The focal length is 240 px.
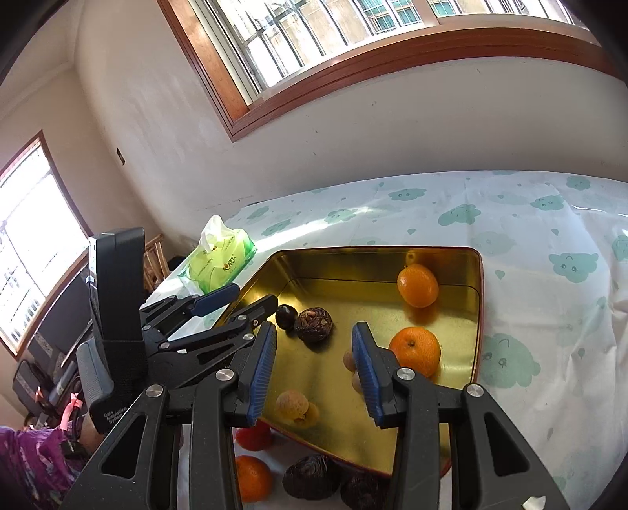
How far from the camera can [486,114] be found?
0.324 meters

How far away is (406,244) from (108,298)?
300 millimetres

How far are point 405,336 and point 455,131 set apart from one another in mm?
485

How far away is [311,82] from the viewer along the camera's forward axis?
0.486 metres

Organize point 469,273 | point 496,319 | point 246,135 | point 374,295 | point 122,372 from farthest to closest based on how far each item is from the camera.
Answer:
point 246,135 → point 374,295 → point 469,273 → point 496,319 → point 122,372

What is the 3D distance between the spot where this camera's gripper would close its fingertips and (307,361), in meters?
0.103

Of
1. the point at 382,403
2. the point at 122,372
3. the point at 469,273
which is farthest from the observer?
the point at 469,273

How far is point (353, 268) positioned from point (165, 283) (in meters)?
0.523

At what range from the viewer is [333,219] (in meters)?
0.419

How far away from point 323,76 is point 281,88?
0.212 meters

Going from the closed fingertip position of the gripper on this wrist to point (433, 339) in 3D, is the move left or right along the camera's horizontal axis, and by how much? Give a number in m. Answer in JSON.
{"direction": "right", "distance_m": 0.084}

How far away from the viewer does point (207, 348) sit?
0.444 feet

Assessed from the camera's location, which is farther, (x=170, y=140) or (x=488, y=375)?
(x=170, y=140)

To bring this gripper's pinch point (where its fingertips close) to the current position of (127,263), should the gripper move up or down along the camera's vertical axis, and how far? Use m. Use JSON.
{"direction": "up", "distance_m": 0.038}

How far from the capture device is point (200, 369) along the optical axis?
116 millimetres

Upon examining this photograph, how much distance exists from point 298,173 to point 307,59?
17.63 inches

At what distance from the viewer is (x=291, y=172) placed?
30.24 inches

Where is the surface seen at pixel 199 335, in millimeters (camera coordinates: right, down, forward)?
(-77, 47, 147)

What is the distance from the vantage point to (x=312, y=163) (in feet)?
2.271

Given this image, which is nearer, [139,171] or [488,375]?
[488,375]

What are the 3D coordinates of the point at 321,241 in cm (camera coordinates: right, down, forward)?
(1.4, -4.0, 37.8)

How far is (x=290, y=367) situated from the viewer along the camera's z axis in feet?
0.718

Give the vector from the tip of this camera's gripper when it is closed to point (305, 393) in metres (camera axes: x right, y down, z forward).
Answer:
(-0.007, 0.073, 0.061)

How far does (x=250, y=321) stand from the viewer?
0.179 metres

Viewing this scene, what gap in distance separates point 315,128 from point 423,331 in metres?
0.622

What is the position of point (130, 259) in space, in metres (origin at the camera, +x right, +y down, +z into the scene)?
(-0.087, -0.004, 0.092)
